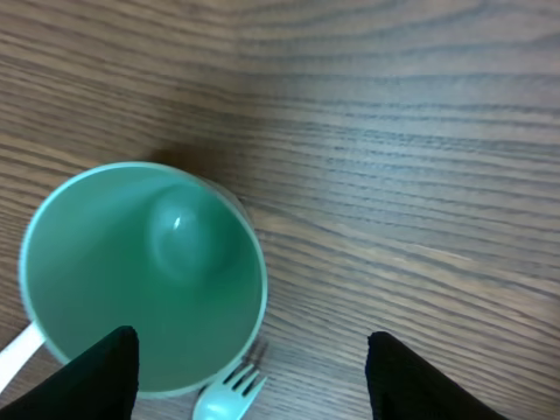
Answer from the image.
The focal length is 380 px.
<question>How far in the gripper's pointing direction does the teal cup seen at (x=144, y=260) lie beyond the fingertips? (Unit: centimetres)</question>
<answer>8.6 centimetres</answer>
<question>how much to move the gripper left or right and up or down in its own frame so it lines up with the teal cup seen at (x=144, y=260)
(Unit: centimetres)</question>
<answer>left: 5.4 centimetres, down: 3.2 centimetres</answer>
